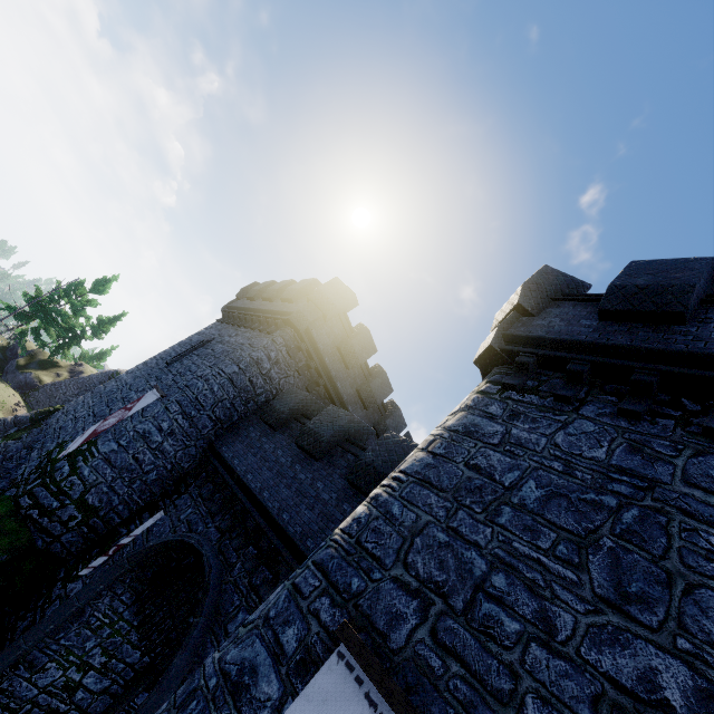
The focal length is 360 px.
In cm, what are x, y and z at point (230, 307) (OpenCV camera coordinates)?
(-820, -322, 2312)

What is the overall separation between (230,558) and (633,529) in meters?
9.31

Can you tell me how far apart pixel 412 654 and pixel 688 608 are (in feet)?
9.34

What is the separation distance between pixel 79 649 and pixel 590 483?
14.6 m

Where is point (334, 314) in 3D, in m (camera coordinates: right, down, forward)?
(-1.05, -1.98, 16.44)

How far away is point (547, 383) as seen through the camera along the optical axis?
23.0ft

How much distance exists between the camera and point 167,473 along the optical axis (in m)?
13.8

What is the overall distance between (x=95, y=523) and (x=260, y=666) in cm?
1149

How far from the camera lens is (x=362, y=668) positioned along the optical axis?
13.0 ft

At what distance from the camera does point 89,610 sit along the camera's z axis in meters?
10.6

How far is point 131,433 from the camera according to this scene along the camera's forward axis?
1291 centimetres

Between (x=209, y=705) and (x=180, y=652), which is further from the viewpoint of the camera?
(x=180, y=652)

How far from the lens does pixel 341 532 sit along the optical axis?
19.1 feet

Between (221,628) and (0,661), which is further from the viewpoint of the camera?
(0,661)

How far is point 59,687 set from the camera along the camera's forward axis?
1045 centimetres

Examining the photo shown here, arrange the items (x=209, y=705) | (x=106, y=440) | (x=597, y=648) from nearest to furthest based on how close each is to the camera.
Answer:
1. (x=597, y=648)
2. (x=209, y=705)
3. (x=106, y=440)

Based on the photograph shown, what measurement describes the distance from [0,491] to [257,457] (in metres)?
8.64

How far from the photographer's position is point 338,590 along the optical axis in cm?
498

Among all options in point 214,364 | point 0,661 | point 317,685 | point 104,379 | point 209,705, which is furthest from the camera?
point 104,379

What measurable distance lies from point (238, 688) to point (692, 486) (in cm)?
616

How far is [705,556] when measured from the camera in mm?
3832

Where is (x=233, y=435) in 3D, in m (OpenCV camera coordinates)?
(-4.94, 3.15, 14.31)

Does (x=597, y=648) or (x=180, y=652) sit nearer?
(x=597, y=648)
